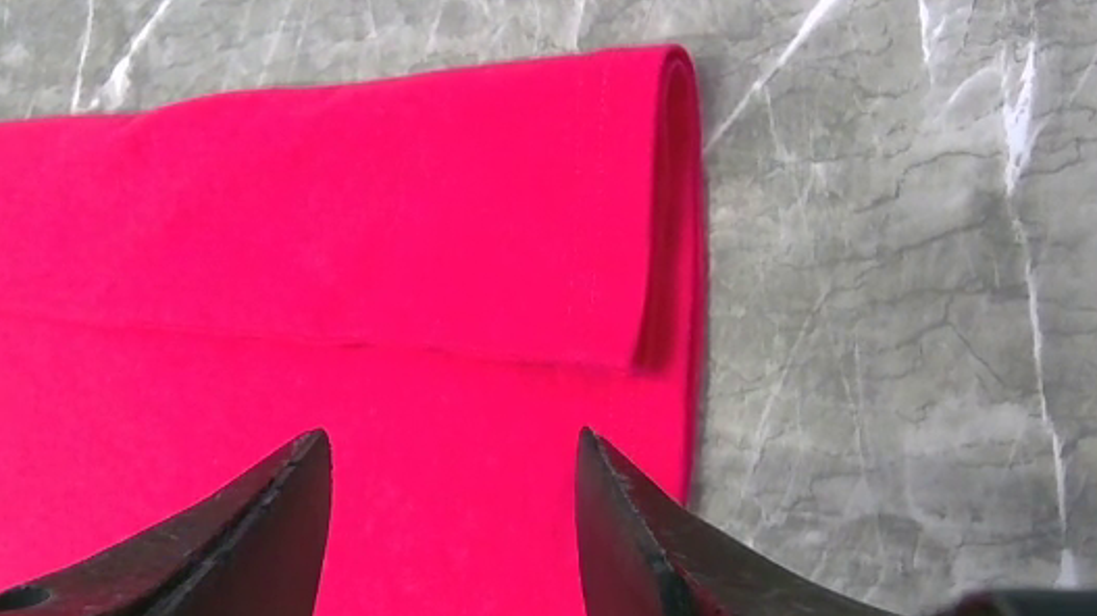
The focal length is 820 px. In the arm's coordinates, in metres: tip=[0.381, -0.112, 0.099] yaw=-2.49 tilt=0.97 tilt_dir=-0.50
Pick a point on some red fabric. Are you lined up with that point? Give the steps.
Red fabric: pixel (67, 323)
Where the gripper would land if lowered vertically: (619, 414)
Offset right in the picture ≈ -0.249 m
Offset up in the picture ≈ 0.026 m
Picture right, in the arm's axes = (cos(yaw), sin(yaw)) = (cos(-2.49), sin(-2.49)) = (-0.795, -0.606)
Picture up, in the arm's axes = (-sin(yaw), cos(yaw)) = (0.606, -0.795)
Move = offset right × picture right + offset up × picture up = -0.249 × (-0.795, -0.606) + 0.026 × (0.606, -0.795) = (0.214, 0.130) m
Goal = tip + move = (0.381, -0.112) + (0.214, 0.130) = (0.595, 0.018) m
Length of the move = √(0.214² + 0.130²) = 0.250 m
Lined up (within 0.02 m)? 0.250 ≥ 0.02, so no
